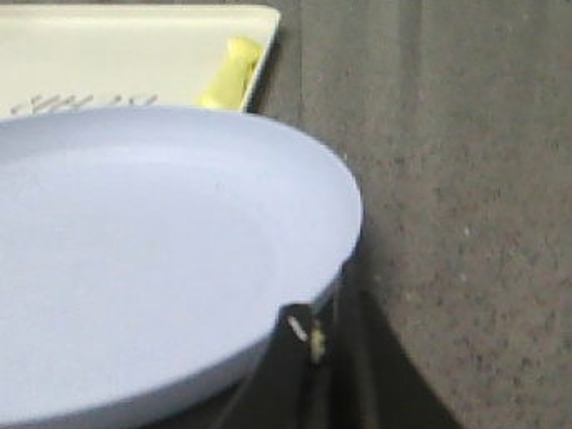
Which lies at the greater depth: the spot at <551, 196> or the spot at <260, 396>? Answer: the spot at <551, 196>
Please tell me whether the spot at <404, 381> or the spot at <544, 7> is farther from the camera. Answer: the spot at <544, 7>
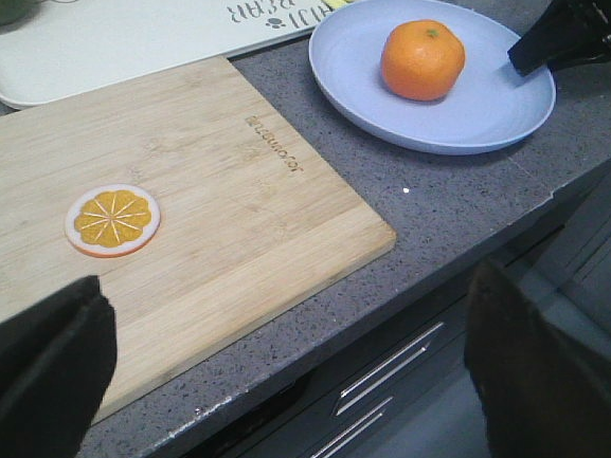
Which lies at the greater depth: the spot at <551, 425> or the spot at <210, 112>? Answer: the spot at <210, 112>
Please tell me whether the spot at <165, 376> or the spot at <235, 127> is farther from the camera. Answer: the spot at <235, 127>
